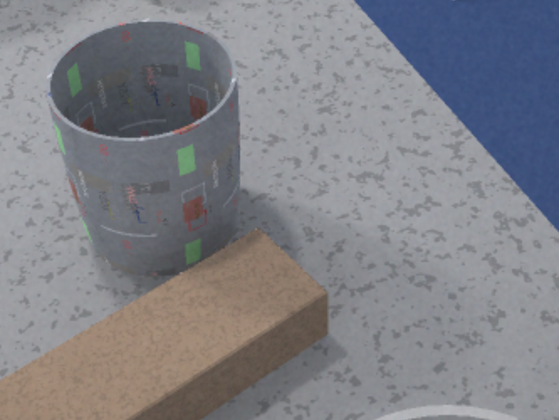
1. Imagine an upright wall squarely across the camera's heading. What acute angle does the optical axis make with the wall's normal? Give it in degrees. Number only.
46
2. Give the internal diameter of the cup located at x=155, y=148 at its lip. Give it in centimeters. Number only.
7
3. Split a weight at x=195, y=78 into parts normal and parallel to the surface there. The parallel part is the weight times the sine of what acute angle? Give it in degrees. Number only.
88
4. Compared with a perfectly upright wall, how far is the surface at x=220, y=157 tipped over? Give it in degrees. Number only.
2
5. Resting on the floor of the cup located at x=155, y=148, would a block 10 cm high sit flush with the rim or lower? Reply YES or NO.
NO
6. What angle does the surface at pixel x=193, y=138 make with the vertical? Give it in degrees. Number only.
0
